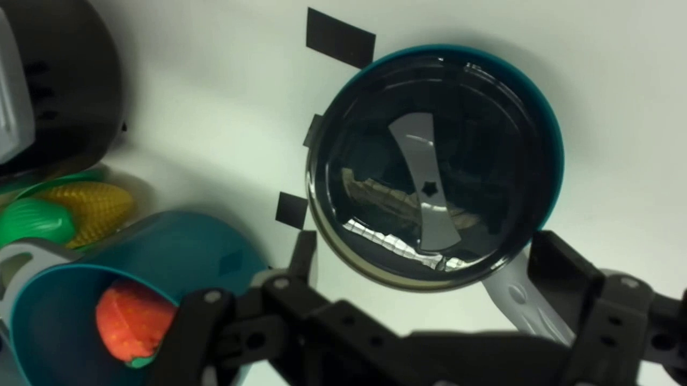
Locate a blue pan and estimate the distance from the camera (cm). x=555, y=139, 16.7 cm
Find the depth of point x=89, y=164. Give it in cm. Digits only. 22.1
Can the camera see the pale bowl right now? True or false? false
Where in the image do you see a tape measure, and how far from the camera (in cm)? no tape measure in view
